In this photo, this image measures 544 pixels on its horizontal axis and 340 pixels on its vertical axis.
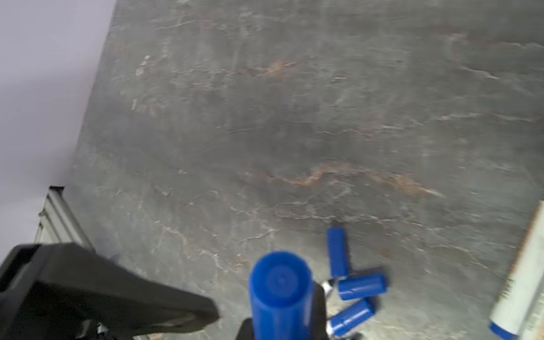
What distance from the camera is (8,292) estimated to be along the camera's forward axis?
0.477 ft

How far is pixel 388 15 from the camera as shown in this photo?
0.24 meters

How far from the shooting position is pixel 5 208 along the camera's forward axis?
2.024 ft

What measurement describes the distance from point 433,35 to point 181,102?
29.6 cm

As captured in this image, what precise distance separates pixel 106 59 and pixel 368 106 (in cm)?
49.9

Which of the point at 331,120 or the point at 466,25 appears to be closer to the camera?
the point at 466,25

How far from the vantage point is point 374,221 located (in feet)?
0.78

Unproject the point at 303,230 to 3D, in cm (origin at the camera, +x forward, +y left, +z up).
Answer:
(27.5, -2.8, -4.9)

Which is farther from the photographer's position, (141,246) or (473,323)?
(141,246)

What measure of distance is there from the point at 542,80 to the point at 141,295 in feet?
0.81

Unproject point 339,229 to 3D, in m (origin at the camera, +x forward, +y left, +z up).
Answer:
(0.245, -0.053, -0.043)

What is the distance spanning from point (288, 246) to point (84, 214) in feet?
1.40

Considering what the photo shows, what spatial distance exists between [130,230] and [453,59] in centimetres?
42.9

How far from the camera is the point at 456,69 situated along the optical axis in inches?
8.23

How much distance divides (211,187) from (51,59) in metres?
0.43

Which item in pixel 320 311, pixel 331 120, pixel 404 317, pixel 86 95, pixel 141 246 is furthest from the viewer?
pixel 86 95

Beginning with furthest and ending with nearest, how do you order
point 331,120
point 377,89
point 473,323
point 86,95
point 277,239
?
1. point 86,95
2. point 277,239
3. point 331,120
4. point 377,89
5. point 473,323

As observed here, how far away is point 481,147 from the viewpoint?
197mm

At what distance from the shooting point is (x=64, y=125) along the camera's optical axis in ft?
2.01

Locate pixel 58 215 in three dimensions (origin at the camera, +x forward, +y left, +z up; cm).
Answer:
(60.9, 40.4, -8.0)

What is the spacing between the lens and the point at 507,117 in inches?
7.47

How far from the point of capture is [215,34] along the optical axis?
37.3 cm

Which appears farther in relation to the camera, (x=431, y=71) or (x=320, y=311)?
(x=431, y=71)
